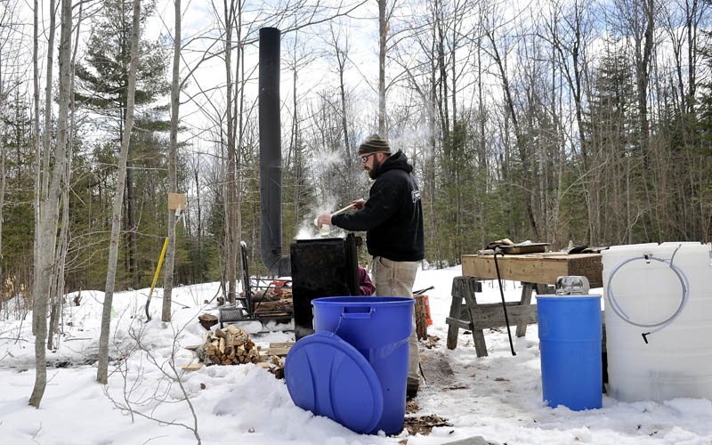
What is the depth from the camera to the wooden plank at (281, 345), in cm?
514.1
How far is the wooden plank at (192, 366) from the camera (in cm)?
420.1
